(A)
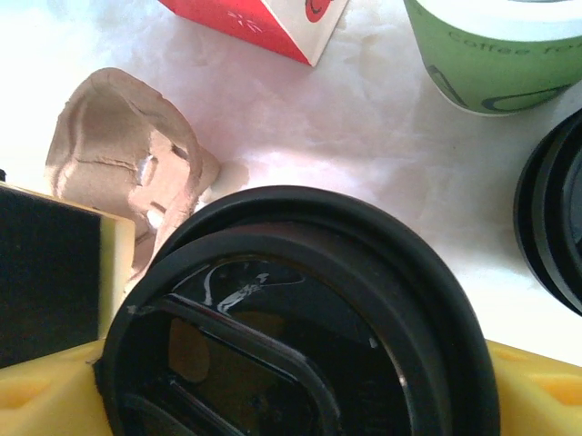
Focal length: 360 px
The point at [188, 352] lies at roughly 78 mm from the camera.
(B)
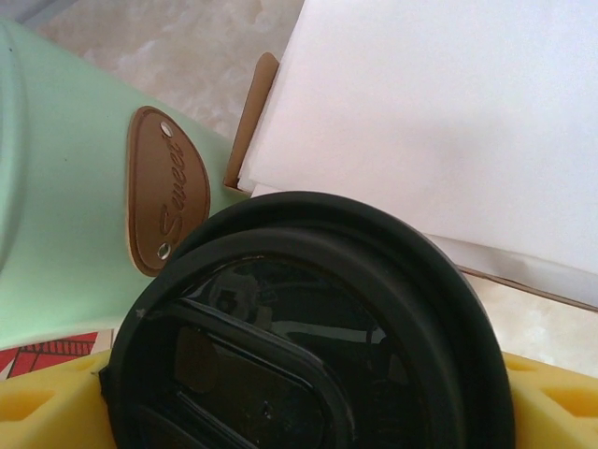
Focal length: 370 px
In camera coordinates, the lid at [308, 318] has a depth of 68 mm.
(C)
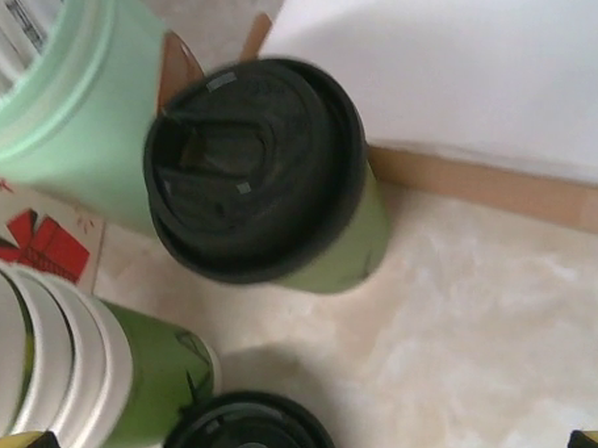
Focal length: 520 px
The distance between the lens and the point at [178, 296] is 322 mm.
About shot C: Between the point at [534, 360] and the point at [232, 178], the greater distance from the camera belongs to the point at [534, 360].
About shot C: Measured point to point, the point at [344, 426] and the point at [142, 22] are 213 mm apart.
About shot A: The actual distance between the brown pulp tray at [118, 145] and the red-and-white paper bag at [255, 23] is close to 110 mm.
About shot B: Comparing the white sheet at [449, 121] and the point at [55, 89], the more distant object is the white sheet at [449, 121].
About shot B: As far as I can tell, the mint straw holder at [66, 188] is 90 mm from the camera.
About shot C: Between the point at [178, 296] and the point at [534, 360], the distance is 206 mm.
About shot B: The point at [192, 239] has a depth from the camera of 88 mm.
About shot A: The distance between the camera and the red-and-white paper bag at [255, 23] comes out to 167 mm.
